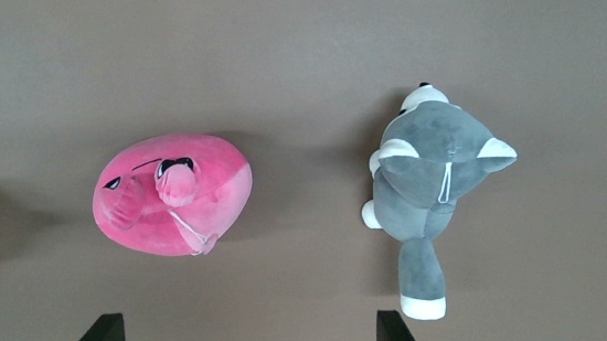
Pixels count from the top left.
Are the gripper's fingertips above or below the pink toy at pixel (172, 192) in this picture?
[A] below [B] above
[A]
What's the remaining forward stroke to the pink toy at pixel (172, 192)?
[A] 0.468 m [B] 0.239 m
[B]
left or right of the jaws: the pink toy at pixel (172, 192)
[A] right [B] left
[B]
